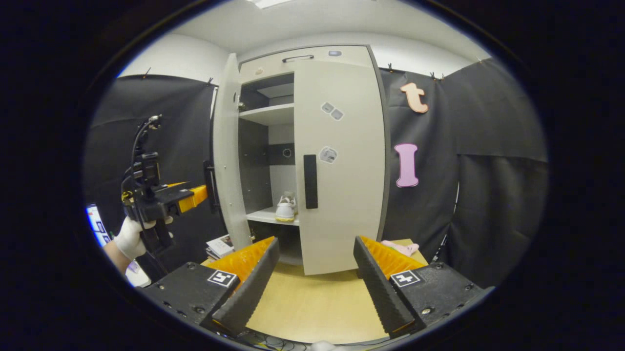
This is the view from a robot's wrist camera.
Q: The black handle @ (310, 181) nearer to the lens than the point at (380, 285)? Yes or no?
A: no
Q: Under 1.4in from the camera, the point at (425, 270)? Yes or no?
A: no
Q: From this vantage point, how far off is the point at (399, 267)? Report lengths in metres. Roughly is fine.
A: 0.08m
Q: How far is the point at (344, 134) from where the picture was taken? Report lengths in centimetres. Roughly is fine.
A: 39cm
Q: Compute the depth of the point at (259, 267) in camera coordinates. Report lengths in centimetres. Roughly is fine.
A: 9cm
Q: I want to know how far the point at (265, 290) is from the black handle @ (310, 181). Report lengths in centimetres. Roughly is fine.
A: 55cm
